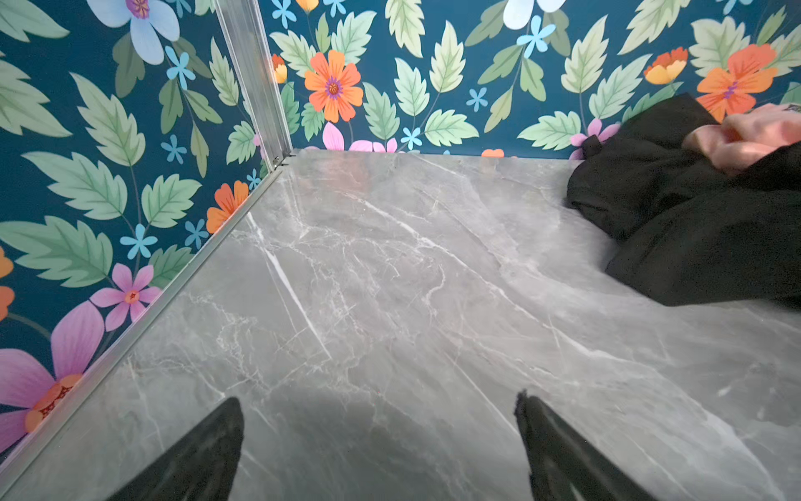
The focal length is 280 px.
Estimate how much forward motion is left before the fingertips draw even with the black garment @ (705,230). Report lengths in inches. 4.7
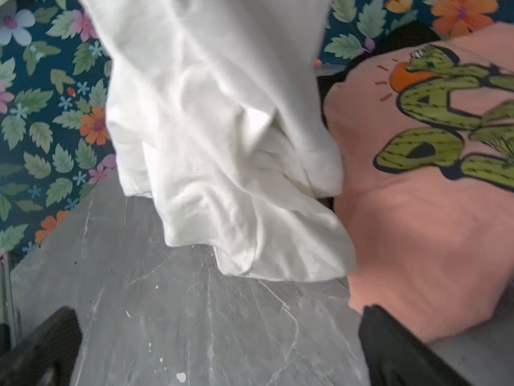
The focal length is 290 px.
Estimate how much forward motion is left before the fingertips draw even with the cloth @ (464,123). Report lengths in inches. 8.2
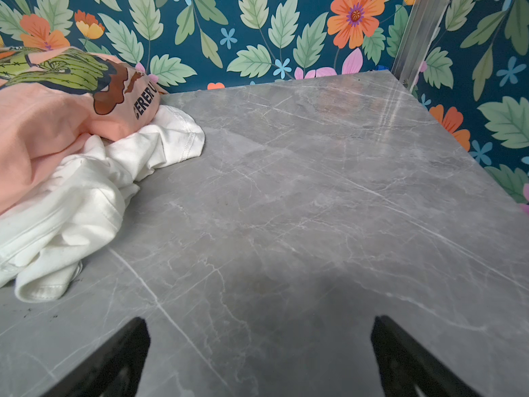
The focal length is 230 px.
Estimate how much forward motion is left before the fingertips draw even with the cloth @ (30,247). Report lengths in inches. 3.0
